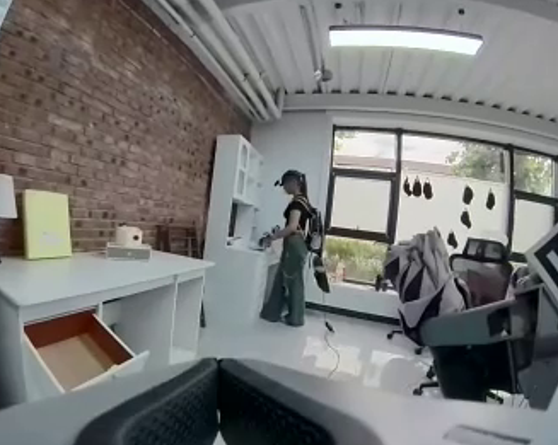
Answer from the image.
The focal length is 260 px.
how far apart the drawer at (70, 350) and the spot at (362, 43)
257 centimeters.
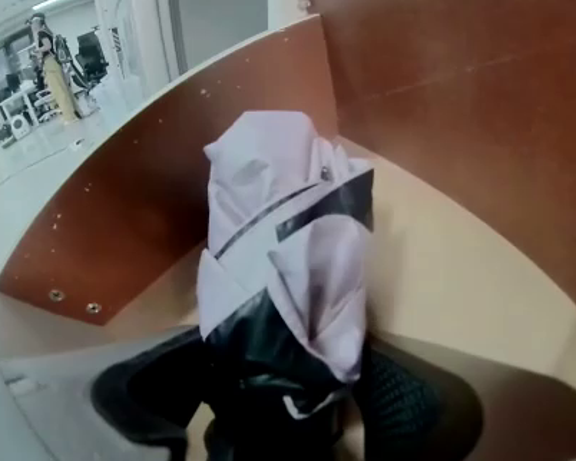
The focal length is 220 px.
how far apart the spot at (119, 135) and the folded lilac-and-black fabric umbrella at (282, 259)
11 centimeters.
